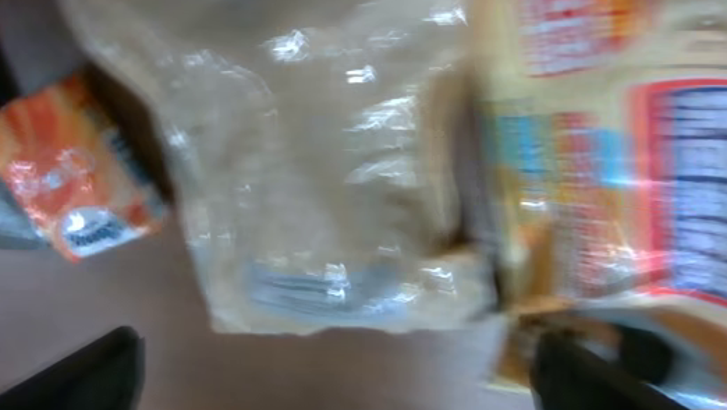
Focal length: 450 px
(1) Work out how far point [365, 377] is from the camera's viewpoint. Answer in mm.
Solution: 268
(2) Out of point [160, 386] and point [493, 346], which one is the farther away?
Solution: point [160, 386]
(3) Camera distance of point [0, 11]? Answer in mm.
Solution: 183
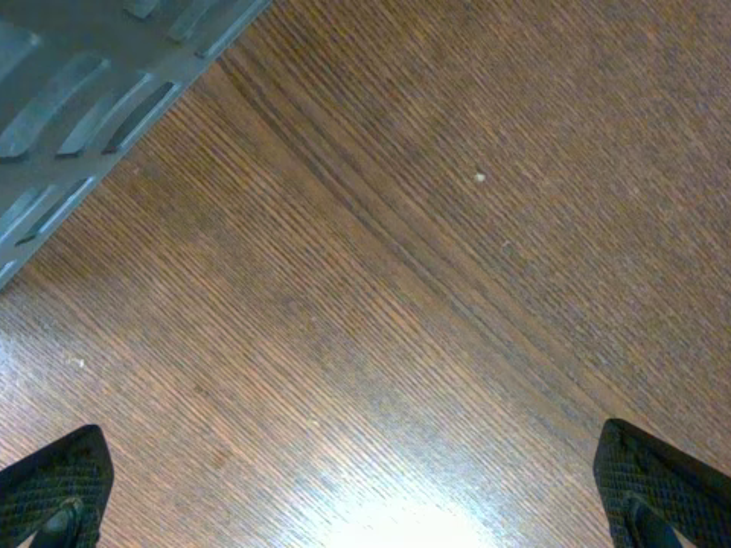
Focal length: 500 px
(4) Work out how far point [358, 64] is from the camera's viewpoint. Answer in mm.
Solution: 177
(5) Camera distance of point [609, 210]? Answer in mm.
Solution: 187
